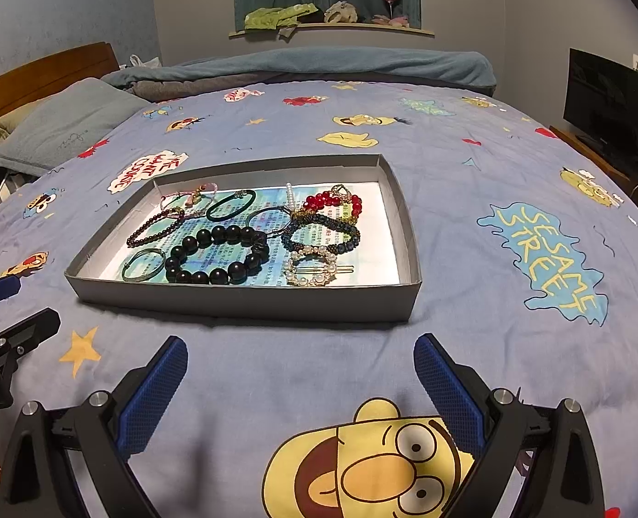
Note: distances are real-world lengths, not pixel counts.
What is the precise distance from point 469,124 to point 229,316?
2.063 feet

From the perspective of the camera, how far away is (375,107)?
61.4cm

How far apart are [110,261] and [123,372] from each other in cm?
14.3

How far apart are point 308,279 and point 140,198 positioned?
251 mm

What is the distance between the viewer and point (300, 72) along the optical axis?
980 mm

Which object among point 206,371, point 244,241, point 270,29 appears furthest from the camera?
point 270,29

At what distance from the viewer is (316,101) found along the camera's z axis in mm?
686

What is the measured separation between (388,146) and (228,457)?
42.8 cm

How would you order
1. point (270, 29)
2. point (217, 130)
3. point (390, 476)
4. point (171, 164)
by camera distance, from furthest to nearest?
point (270, 29), point (217, 130), point (171, 164), point (390, 476)

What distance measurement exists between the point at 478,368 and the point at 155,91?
4.761 ft

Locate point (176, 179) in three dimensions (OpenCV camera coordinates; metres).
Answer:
(-0.181, -0.103, 0.321)

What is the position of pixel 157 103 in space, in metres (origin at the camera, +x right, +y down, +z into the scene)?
(-0.716, -0.716, 0.988)

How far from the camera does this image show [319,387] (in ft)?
0.474

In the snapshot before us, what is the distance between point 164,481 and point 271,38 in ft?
8.123

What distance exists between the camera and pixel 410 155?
0.376 meters

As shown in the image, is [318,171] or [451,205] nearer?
[451,205]

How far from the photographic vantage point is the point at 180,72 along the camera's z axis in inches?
38.10

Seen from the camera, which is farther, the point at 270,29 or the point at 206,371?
the point at 270,29

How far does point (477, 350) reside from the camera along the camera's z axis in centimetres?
14.7

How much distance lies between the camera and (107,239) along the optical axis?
0.244 m

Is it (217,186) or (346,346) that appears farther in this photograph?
(217,186)

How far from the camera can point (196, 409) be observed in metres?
0.137

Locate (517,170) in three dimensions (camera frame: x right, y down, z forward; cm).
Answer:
(31.2, -13.7, 34.4)
